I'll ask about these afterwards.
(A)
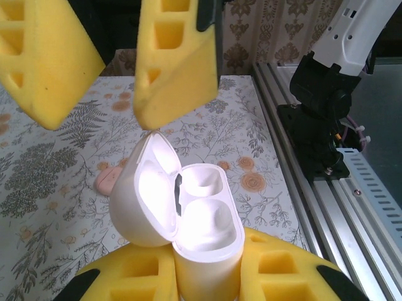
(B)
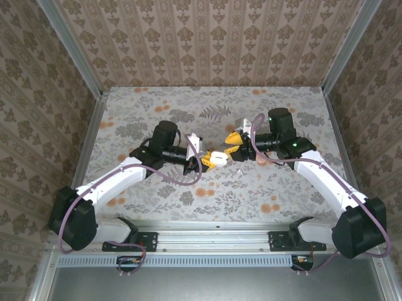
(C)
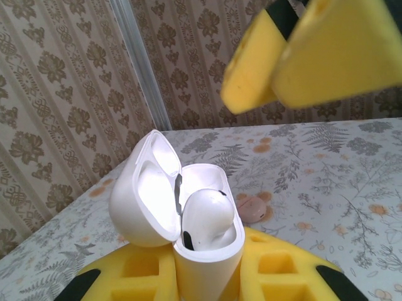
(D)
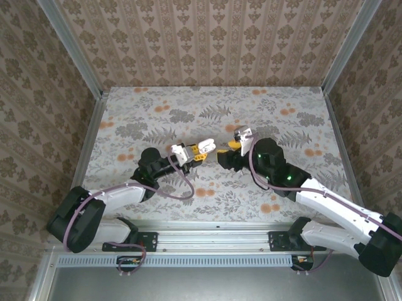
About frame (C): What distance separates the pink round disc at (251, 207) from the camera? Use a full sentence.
The distance between the lens and the pink round disc at (251, 207) is 0.382 m.
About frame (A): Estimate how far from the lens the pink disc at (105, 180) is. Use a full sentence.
In camera coordinates, the pink disc at (105, 180) has a depth of 0.363 m.
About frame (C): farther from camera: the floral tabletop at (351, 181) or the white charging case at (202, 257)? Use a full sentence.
Looking at the floral tabletop at (351, 181) and the white charging case at (202, 257), the one further back is the floral tabletop.
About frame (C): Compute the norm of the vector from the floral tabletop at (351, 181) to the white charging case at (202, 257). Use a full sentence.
Going straight from the floral tabletop at (351, 181) to the white charging case at (202, 257) covers 0.419 m.
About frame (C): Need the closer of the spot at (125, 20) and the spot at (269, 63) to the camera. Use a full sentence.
Weighing the spot at (125, 20) against the spot at (269, 63) for camera distance, the nearer is the spot at (269, 63).
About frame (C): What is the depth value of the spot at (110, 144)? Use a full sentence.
From the lens, the spot at (110, 144) is about 0.710 m away.
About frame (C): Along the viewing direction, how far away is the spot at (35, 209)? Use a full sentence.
The depth of the spot at (35, 209) is 0.525 m.
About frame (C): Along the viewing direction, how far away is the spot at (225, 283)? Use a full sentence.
By my estimate, the spot at (225, 283) is 0.066 m from the camera.
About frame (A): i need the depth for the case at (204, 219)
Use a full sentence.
The case at (204, 219) sits 0.077 m from the camera.
